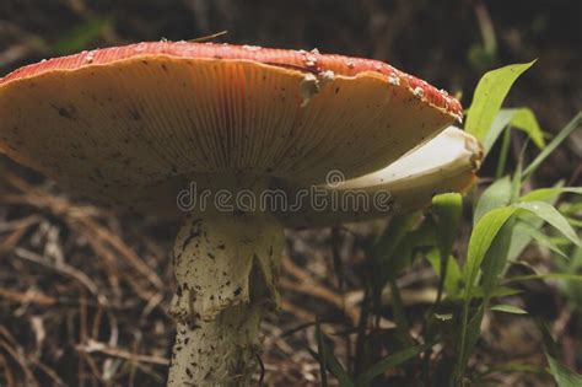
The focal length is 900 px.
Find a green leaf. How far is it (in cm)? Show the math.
Location: (490, 273)
Edges: (456, 380), (497, 208)
Size in the image = sqrt((497 - 456)**2 + (380 - 208)**2) = 177 px
Physical size ~ 5.2 cm
Depth = focal length * physical size / size in the image = 900 * 5.2 / 177 = 26.4 cm
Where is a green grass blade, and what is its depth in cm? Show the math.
Location: (491, 97)
Edges: (469, 132), (515, 64)
Size in the image = sqrt((515 - 469)**2 + (132 - 64)**2) = 82 px
Physical size ~ 2.6 cm
Depth = focal length * physical size / size in the image = 900 * 2.6 / 82 = 28.5 cm
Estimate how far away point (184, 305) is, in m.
0.274
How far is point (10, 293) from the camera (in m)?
0.360
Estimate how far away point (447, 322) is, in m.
0.279
